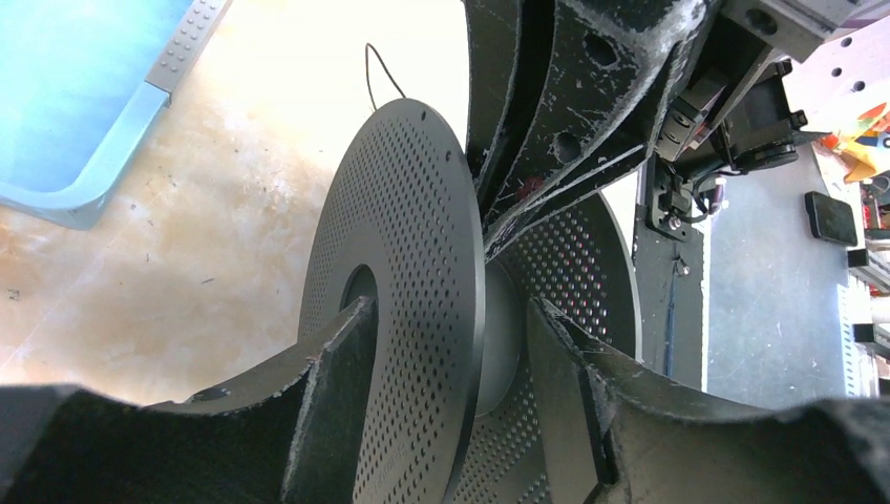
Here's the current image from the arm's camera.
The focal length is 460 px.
- For this image, determine the depth of the perforated spool near x=400, y=226. I need it in centimeters.
- approx. 16.8 centimeters
- I'm aiming for the perforated spool near x=400, y=226: left or right from here?
- left
